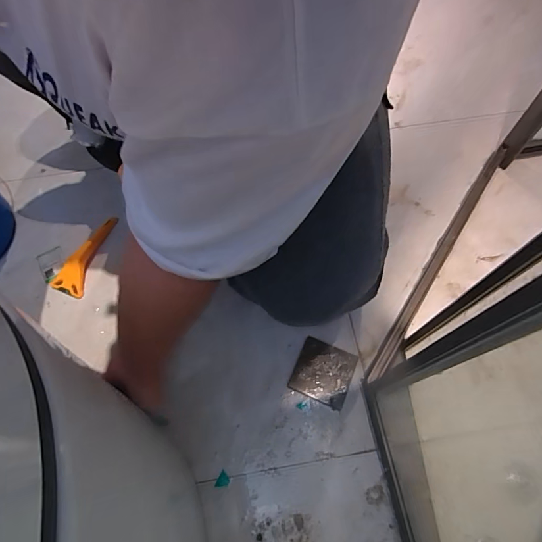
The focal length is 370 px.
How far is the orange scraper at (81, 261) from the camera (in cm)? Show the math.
Edge pixels: (113, 217), (75, 298)
True size ≈ 16.6 cm
Size in the image = √((113 - 75)² + (298 - 217)²) = 89 px
Depth = focal length · true size / size in the image = 370 · 16.6 / 89 = 69.0 cm
